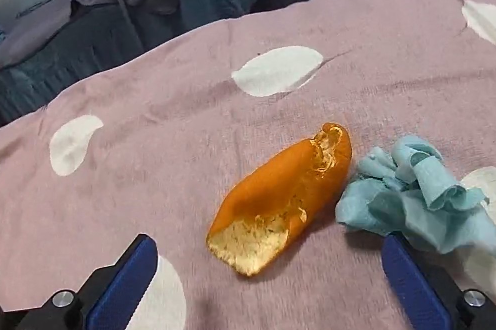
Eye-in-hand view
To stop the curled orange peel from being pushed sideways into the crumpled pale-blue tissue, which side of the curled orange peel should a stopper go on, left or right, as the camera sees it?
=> right
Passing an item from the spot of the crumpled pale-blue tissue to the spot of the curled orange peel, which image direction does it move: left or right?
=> left
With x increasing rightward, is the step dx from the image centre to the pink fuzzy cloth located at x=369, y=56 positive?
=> yes
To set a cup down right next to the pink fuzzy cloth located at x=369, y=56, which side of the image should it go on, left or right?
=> right
